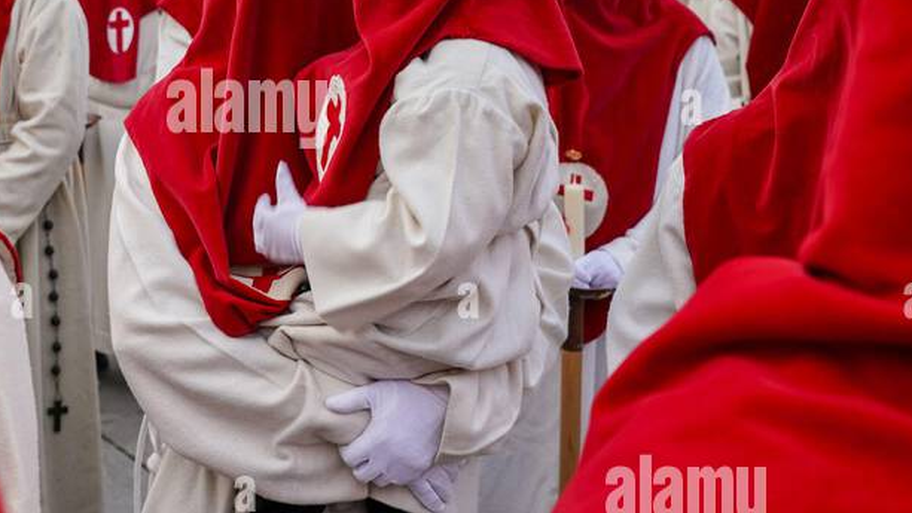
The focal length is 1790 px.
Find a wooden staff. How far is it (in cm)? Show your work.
Pixel: (573, 347)
Edges: (557, 489), (576, 180)
Apparent size = √((576 − 557)² + (489 − 180)²) = 310 px
Physical size ≈ 40.5 cm
Depth = focal length × physical size ÷ apparent size = 1790 × 40.5 ÷ 310 = 233.9 cm
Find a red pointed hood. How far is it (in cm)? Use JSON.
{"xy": [261, 26], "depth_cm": 208.0}
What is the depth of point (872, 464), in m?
1.067
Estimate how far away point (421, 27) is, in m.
1.896
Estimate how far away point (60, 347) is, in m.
2.699
